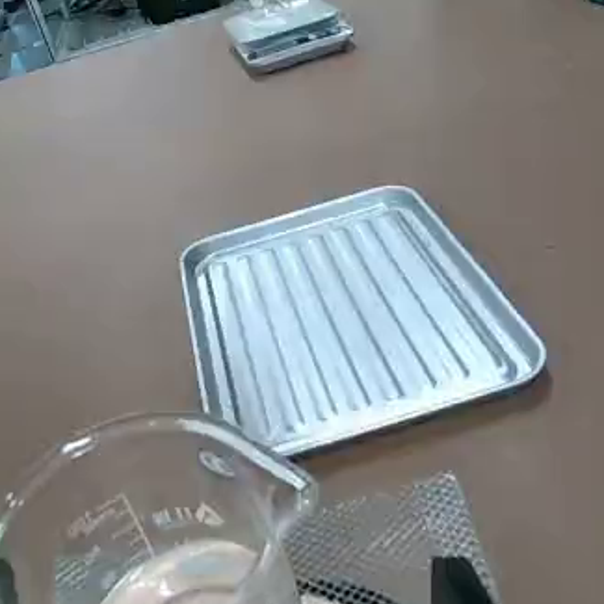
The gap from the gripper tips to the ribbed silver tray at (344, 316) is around 34 cm.
